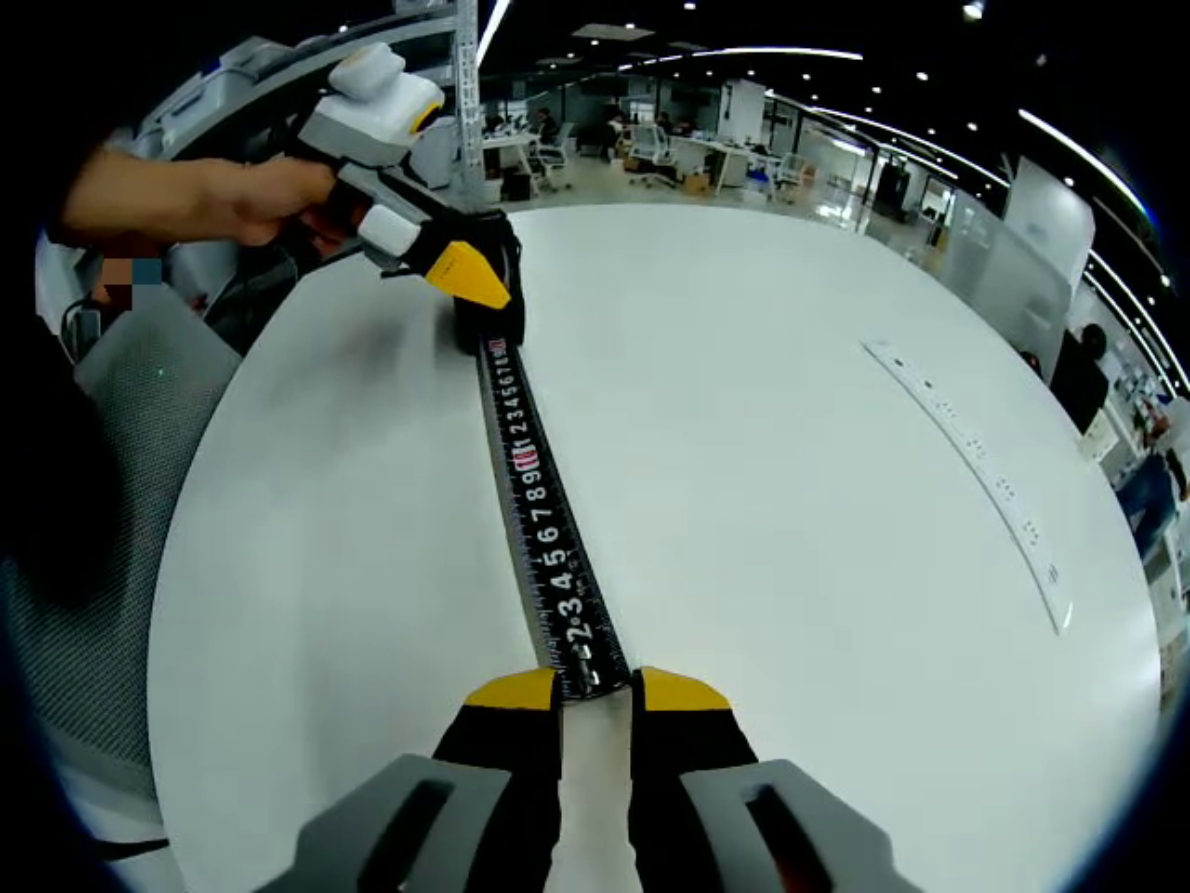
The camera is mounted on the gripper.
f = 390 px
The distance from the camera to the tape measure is 11.7 cm.
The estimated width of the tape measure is 2.7 cm.
